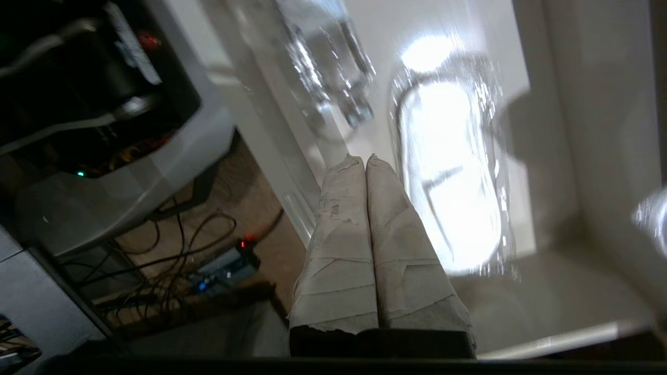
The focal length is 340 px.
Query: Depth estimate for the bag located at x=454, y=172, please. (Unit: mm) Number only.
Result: 444
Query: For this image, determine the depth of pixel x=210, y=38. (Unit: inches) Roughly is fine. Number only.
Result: 9
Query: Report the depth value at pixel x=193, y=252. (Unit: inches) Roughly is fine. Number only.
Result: 41
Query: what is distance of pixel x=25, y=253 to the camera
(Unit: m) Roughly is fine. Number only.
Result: 0.28
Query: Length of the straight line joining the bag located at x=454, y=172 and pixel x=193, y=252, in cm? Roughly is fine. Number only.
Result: 87
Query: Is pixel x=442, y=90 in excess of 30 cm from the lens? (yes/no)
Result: Yes
